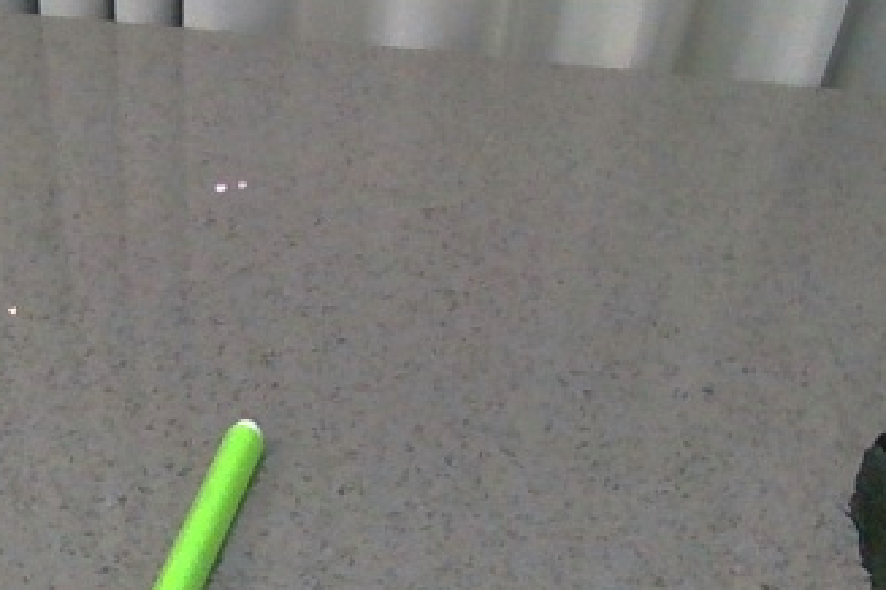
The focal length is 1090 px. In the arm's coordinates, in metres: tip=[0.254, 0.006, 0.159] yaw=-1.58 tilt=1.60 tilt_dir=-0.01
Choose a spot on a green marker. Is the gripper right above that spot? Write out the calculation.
Green marker: at (180, 588)
Going straight down, the gripper lands: below the image
Gap right in the image ~ -0.046 m
Gap up in the image ~ 0.169 m
Image right, in the arm's axes = (cos(yaw), sin(yaw)) = (cos(-1.58), sin(-1.58)) = (-0.009, -1.000)
Image up, in the arm's axes = (-sin(yaw), cos(yaw)) = (1.000, -0.009)
Move = gap right * image right + gap up * image up = -0.046 * (-0.009, -1.000) + 0.169 * (1.000, -0.009) = (0.169, 0.044) m
New position = tip + move = (0.254, 0.006) + (0.169, 0.044) = (0.423, 0.050) m
Distance to move = sqrt(0.169**2 + 0.044**2) = 0.175 m
Lined up (within 0.02 m)? 0.175 >= 0.02, so no
